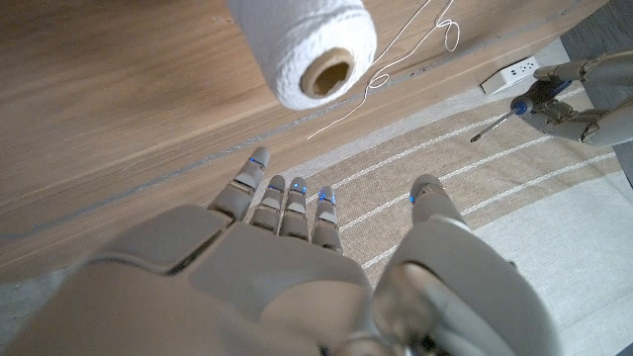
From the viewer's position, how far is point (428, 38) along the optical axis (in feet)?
1.007

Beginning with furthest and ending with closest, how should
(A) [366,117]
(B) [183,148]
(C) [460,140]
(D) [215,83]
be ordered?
(C) [460,140] > (A) [366,117] > (B) [183,148] > (D) [215,83]

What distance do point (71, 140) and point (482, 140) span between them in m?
0.886

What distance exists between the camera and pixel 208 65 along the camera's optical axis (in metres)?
0.188

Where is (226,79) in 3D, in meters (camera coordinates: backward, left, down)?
(-0.212, 0.084, -0.093)

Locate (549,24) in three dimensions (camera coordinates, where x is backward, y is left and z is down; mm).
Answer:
(-484, -522, -324)

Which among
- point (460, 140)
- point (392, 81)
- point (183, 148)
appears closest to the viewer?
point (183, 148)

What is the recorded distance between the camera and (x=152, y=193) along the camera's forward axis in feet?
1.212

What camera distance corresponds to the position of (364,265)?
0.572 m

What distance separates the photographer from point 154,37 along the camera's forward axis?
14.8cm

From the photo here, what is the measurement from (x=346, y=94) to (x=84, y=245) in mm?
592

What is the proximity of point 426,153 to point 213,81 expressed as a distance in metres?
0.620

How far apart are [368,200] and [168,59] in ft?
1.739

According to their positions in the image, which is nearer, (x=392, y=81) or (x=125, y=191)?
(x=125, y=191)

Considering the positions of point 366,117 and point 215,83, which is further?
point 366,117

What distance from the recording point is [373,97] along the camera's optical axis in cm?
41.4

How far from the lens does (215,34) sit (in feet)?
0.540

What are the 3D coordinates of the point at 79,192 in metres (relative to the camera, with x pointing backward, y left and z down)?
(-0.274, 0.291, 0.010)

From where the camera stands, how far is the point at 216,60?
186mm

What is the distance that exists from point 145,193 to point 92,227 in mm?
139

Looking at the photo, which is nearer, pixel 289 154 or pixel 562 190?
pixel 289 154

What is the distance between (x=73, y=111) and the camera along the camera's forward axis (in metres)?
0.171

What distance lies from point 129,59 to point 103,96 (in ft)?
0.136
